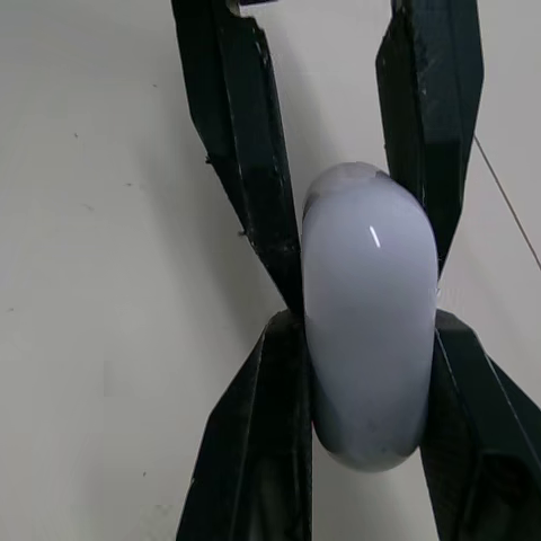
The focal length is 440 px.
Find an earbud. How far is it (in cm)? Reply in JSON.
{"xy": [369, 242], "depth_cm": 6.2}
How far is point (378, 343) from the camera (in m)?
0.064
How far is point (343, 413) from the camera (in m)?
0.069
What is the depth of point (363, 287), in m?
0.063
